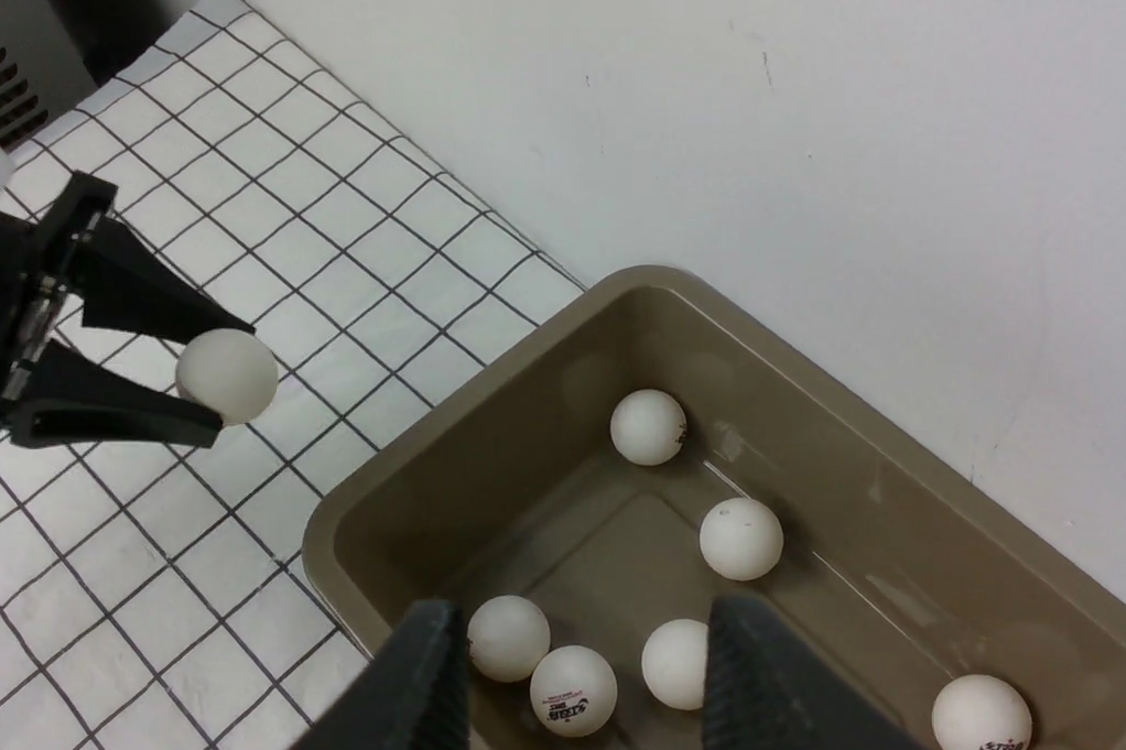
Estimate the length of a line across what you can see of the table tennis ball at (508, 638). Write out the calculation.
Physical span: about 4.0 cm
Opposite edges: (508, 595), (508, 682)
Span in pixels = 682 - 595 = 87 px
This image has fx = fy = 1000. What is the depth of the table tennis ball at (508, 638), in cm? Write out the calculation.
Distance = focal length * physical span / span in pixels = 1000 * 4.0 / 87 = 46.0 cm
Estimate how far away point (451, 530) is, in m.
0.502
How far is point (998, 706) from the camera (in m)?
0.430
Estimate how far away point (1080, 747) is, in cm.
39.5
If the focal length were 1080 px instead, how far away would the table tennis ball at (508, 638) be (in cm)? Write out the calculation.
Distance = focal length * physical span / span in pixels = 1080 * 4.0 / 87 = 49.7 cm
